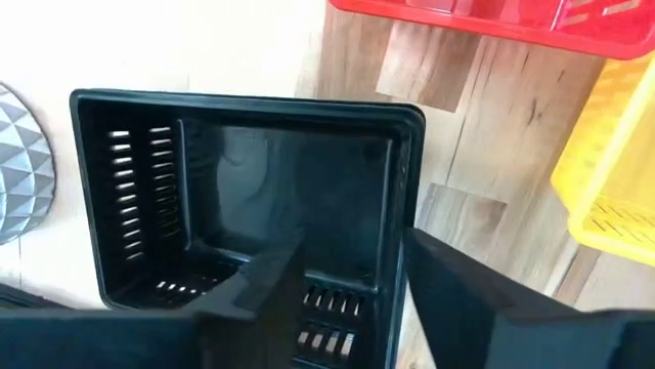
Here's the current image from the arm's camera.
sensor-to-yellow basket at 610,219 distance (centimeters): 16.2
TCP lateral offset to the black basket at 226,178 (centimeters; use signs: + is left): 7.7
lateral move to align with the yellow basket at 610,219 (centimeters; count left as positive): -12.8
